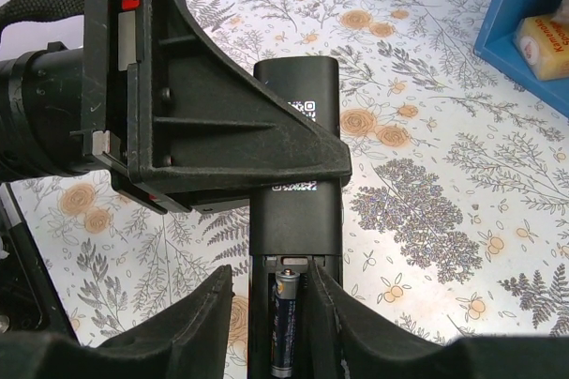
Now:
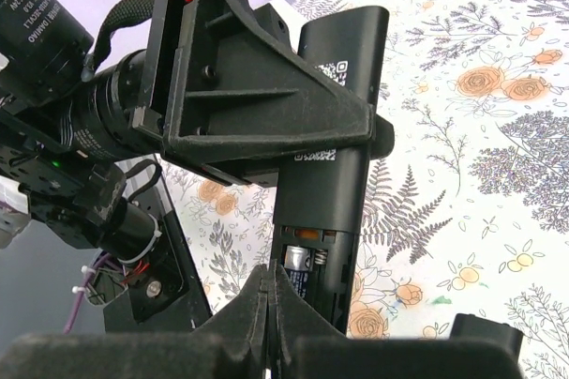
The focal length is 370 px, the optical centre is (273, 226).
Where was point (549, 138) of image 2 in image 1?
[411, 183]
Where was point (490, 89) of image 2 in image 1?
[366, 131]
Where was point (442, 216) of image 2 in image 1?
hidden
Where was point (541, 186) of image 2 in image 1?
[406, 225]
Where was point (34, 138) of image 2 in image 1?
moved
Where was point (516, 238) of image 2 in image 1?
[390, 272]
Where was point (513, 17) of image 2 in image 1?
[381, 68]
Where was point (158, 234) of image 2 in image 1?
[4, 254]
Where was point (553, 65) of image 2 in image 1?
[412, 119]
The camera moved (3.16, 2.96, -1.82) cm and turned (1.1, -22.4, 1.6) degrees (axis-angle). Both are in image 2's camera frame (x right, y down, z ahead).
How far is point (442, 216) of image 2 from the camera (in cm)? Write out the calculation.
In image 1: hidden, so can't triangulate
Depth ≈ 29.4 cm
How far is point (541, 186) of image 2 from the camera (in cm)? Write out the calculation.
In image 1: (406, 225)
Lens distortion: small
Without the rotation = (406, 225) rotated by (-1.1, 22.4, -1.6) degrees = (608, 226)
Disparity in x = 608 - 541 = 67 px
Pixels from centre = 608 - 273 = 335 px
Depth = (focal length × move right - pixels from centre × move ahead) / disparity = (370 × 3.16 - 335 × (-1.82)) / 67 = (1169.2 - (-609.7)) / 67 = 1778.9 / 67 = 26.6 cm
